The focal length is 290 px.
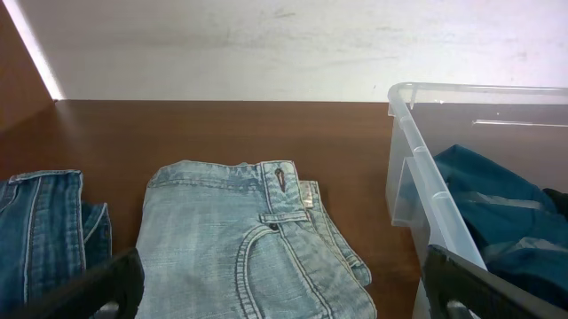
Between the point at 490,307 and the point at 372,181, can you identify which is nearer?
the point at 490,307

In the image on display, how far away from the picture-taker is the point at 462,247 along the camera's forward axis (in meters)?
0.14

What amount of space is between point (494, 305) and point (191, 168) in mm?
302

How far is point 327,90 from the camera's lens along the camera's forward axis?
0.61 metres

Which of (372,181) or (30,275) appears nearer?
(30,275)

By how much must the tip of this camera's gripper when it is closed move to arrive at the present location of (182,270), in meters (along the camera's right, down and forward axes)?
(-0.085, 0.059, 0.146)

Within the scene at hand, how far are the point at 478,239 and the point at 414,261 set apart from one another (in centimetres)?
8.2

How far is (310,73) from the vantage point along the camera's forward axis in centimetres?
59.1

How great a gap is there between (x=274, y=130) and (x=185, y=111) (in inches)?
8.24

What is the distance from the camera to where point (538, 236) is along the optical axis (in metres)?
0.22

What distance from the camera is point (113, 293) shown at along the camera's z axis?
79 millimetres

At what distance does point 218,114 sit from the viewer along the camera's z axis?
58.1 centimetres

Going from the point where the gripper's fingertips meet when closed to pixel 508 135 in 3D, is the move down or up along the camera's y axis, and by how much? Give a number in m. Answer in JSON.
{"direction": "up", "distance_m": 0.063}

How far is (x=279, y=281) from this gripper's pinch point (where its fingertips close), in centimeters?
15.6

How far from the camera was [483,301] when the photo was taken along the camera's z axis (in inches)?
2.66

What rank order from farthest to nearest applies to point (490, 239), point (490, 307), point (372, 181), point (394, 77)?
point (394, 77), point (372, 181), point (490, 239), point (490, 307)

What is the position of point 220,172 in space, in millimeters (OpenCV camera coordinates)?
(-73, 14, 329)

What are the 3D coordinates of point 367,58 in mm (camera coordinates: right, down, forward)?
(164, -200, 566)

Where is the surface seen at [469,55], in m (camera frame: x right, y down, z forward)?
(0.356, -0.202, 0.549)

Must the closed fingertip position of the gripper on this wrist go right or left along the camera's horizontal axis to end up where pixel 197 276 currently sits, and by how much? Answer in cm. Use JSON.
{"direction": "left", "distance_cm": 7.1}

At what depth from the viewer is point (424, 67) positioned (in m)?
0.57

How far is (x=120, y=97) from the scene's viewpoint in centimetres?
65.2

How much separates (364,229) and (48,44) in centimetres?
72.0

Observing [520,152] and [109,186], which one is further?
[109,186]

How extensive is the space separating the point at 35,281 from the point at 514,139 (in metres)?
0.48

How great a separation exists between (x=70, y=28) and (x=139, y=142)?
30.6 cm

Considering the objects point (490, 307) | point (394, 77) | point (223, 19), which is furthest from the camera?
point (394, 77)
